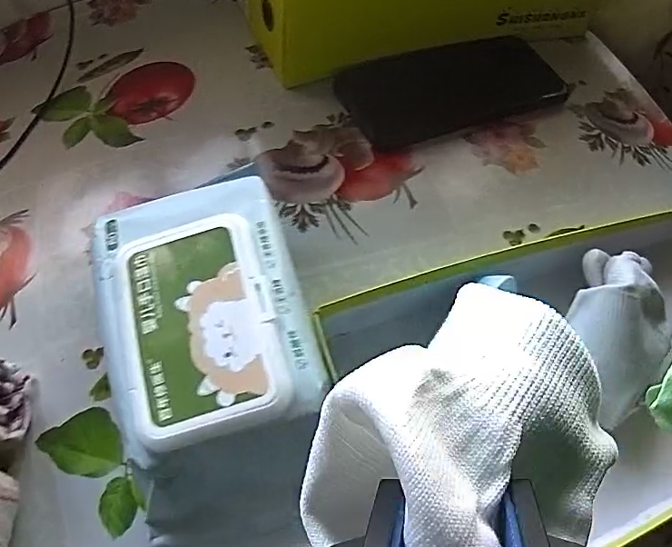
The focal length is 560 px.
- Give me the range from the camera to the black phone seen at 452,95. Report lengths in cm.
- roughly 36.5 cm
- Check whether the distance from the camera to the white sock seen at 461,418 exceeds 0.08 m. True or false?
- true
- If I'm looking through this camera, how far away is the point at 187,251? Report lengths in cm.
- roughly 23.5 cm
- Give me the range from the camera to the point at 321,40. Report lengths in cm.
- roughly 35.2 cm
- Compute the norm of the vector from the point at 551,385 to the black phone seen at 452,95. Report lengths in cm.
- roughly 29.4 cm
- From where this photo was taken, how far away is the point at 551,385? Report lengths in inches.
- roughly 4.4 in
